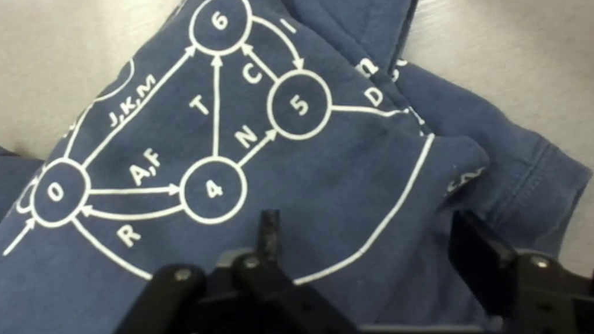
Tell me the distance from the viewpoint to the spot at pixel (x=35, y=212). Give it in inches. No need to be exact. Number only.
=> 7
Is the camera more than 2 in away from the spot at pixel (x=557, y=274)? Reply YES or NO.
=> YES
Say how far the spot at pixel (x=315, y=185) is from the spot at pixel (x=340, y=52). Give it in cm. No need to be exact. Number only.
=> 6
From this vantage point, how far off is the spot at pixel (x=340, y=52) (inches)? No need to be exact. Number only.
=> 7
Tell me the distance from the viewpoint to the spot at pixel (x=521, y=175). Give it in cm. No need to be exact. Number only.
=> 17
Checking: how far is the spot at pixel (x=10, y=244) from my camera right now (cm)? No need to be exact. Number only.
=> 17
